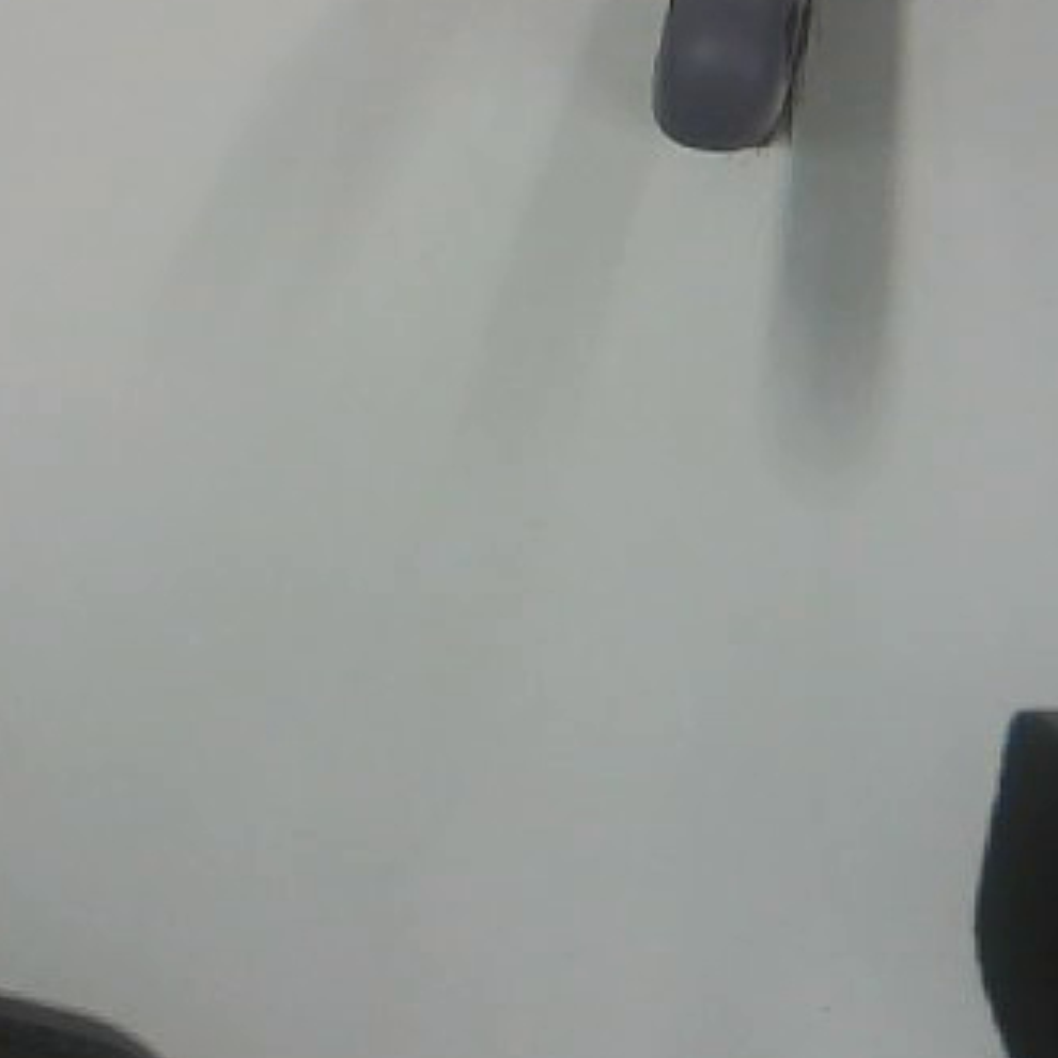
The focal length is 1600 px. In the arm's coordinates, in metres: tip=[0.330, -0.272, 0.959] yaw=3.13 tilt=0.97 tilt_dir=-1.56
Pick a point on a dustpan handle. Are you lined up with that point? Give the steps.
Dustpan handle: pixel (732, 24)
Spot straight below the gripper: below the picture
Error right in the picture ≈ 0.053 m
Error up in the picture ≈ 0.206 m
Picture right, in the arm's axes = (cos(yaw), sin(yaw)) = (cos(3.13), sin(3.13)) = (-1.000, 0.012)
Picture up, in the arm's axes = (-sin(yaw), cos(yaw)) = (-0.012, -1.000)
Move = error right · picture right + error up · picture up = 0.053 · (-1.000, 0.012) + 0.206 · (-0.012, -1.000) = (-0.055, -0.205) m
Goal = tip + move = (0.330, -0.272) + (-0.055, -0.205) = (0.275, -0.477) m
Distance to move = √((-0.055)² + (-0.205)²) = 0.212 m
Lined up (within 0.02 m)? 0.212 ≥ 0.02, so no
